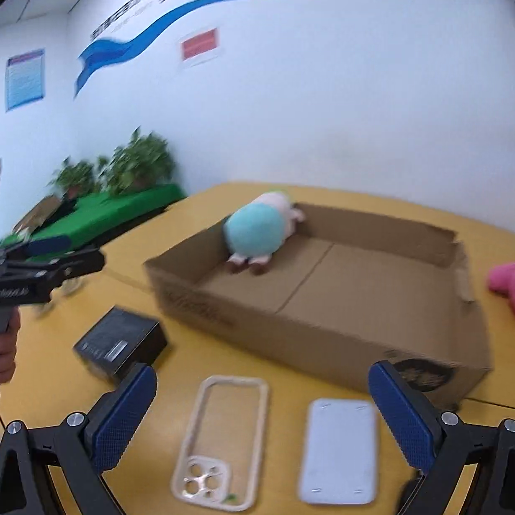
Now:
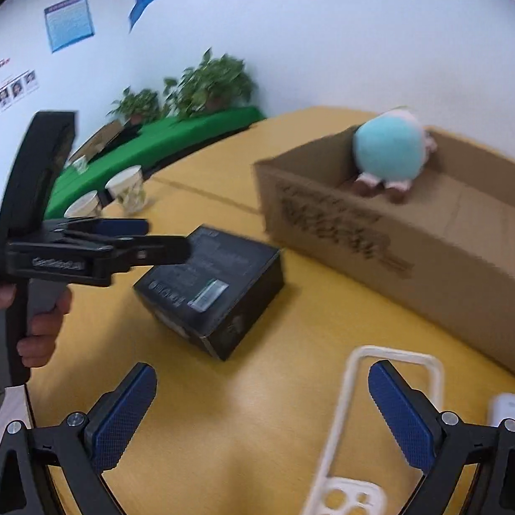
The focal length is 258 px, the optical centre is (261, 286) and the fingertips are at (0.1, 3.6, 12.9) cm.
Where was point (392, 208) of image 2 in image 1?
[250, 281]
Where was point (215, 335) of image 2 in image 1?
[120, 372]
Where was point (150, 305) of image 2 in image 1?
[83, 359]
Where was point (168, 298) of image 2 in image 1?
[93, 353]
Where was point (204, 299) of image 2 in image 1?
[114, 353]
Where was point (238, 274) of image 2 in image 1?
[133, 337]
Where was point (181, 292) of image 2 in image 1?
[101, 348]
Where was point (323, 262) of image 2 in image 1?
[197, 327]
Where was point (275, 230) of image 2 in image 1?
[163, 307]
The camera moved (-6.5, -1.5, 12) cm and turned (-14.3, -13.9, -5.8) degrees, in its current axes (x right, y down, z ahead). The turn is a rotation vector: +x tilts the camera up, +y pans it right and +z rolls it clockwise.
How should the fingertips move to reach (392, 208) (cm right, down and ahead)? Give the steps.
In image 1: (250, 281)
Lens distortion: too large to triangulate
Depth ≈ 26.7 cm
Right of the camera ≈ 15.6 cm
Down from the camera ≈ -9.3 cm
From the fingertips = (right, down, depth) - fingertips = (15.6, -9.3, 26.7) - (0.1, 3.6, 12.9) = (15.5, -12.9, 13.8) cm
Between the fingers? no
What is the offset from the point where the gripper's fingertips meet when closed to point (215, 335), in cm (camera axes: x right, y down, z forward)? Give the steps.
In image 1: (120, 372)
Lens distortion: too large to triangulate
Depth ≈ 16.9 cm
Right of the camera = (x - centre x) × depth / focal length = (215 - 261) × 16.9 / 258 = -3.0 cm
Down from the camera = (y - centre y) × depth / focal length = (335 - 286) × 16.9 / 258 = 3.2 cm
From the fingertips = (right, down, depth) - fingertips = (-3.0, 3.2, 16.9) - (0.1, 3.6, 12.9) = (-3.1, -0.4, 4.0) cm
Between the fingers? no
